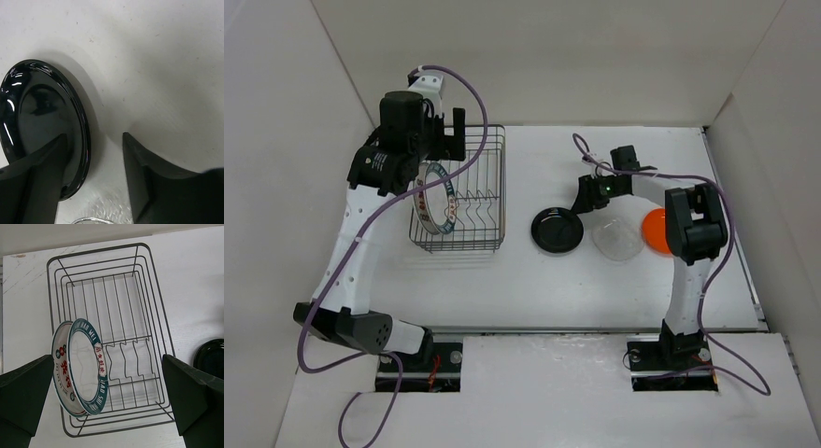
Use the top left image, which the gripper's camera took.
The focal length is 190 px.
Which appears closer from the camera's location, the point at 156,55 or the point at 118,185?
the point at 156,55

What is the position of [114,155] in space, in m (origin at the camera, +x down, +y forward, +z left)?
(0.038, 0.163, -0.002)

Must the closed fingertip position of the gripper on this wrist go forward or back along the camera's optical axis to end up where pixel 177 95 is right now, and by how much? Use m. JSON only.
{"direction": "back", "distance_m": 0.020}

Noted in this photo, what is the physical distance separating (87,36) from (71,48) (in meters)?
0.02

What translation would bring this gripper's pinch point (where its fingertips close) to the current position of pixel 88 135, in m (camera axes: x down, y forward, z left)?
(0.000, 0.010, 0.006)

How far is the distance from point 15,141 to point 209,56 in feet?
0.73

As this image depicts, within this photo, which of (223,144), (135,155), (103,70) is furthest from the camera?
(103,70)

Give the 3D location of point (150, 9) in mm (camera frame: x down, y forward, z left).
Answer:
(-71, 128, -27)

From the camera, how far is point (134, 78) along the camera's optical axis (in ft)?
0.47

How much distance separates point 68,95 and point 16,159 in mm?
124

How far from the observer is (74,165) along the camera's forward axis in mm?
178

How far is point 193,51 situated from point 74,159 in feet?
0.44

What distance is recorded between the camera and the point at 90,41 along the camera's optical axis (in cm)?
15.7

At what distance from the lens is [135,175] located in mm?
90

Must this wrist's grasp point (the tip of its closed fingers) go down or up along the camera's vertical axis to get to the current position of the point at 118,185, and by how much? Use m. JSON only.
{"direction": "down", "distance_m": 0.046}

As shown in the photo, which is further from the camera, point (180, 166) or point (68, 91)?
point (68, 91)

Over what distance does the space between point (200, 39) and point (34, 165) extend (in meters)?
0.12

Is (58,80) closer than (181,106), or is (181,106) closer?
(181,106)

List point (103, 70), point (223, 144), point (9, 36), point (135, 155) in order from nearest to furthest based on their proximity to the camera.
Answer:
point (135, 155), point (223, 144), point (103, 70), point (9, 36)

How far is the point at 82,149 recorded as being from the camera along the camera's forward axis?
0.523 ft

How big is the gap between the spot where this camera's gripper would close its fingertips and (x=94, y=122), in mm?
23

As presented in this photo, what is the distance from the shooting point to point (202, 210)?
3.7 centimetres

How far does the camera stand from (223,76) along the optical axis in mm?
113

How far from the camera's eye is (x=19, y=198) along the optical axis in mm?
59

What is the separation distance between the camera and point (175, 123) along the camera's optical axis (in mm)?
132

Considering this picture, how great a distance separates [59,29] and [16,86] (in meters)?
0.08

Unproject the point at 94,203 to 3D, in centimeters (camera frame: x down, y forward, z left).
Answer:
(9.2, 18.4, 1.8)
